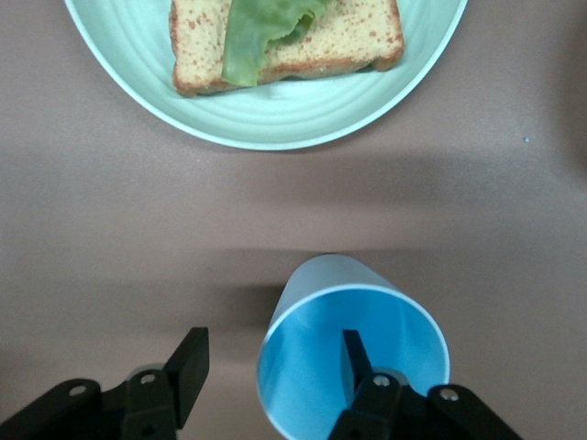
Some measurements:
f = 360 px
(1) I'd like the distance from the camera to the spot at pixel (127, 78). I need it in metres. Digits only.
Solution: 0.17
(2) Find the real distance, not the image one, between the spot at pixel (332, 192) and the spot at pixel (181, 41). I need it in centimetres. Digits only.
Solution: 11
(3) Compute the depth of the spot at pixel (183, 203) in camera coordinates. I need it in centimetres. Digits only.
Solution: 21
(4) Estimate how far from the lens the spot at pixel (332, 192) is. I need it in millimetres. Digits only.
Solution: 210
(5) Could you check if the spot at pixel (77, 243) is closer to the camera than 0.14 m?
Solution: no
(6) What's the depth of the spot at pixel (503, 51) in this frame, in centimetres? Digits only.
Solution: 20
